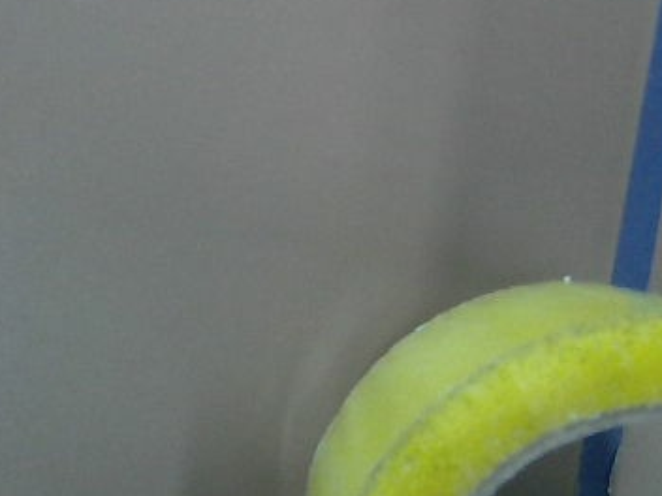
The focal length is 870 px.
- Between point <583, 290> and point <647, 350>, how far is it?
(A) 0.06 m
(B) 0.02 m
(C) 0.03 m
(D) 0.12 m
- A
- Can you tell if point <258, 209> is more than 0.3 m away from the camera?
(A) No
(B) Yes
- A
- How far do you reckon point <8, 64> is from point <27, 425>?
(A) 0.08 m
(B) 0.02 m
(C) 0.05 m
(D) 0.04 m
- A
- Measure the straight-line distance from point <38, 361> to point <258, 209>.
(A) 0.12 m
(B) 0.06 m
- B
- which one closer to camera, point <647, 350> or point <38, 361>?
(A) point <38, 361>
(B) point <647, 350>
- B
